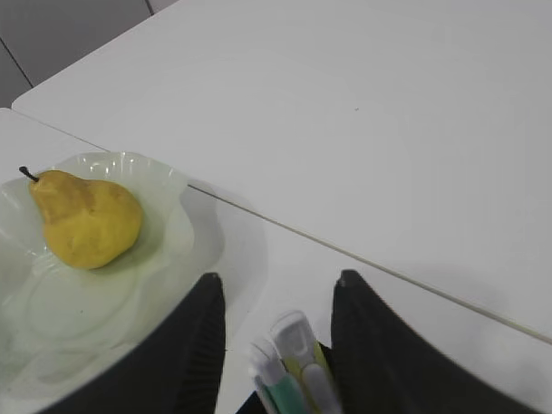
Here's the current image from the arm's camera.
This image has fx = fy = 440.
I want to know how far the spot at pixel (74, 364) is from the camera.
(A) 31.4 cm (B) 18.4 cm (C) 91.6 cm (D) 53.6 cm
(A) 31.4 cm

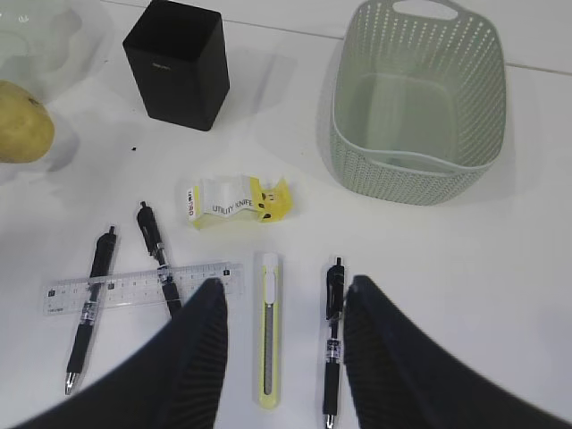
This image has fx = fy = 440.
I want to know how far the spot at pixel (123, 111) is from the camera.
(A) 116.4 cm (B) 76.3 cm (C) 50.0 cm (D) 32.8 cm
(C) 50.0 cm

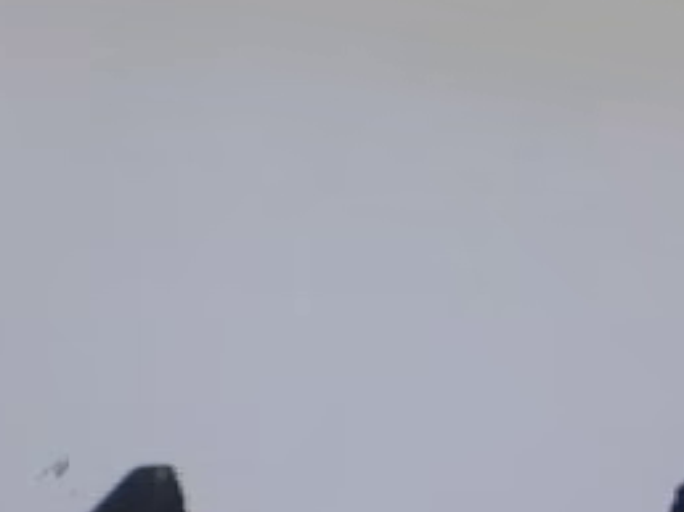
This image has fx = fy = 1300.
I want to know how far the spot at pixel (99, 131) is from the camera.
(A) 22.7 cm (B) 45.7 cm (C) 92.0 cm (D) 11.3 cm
(B) 45.7 cm

